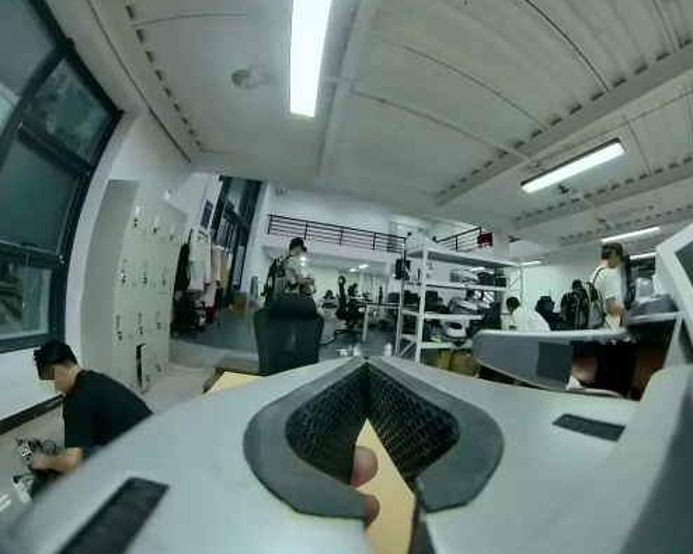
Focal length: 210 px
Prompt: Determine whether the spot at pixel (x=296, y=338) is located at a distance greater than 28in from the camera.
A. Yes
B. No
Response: A

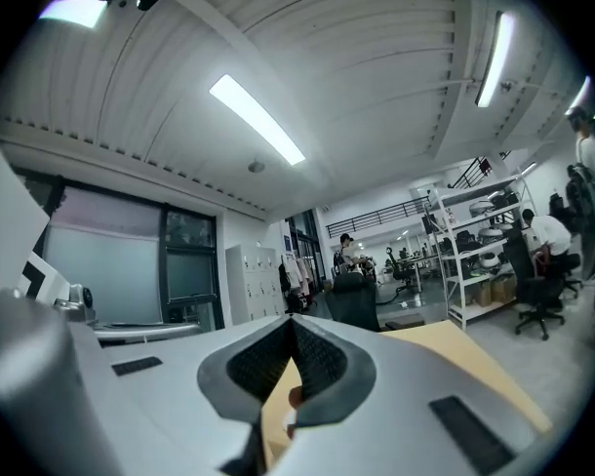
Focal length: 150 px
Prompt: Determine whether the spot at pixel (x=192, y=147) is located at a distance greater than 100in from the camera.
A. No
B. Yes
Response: A

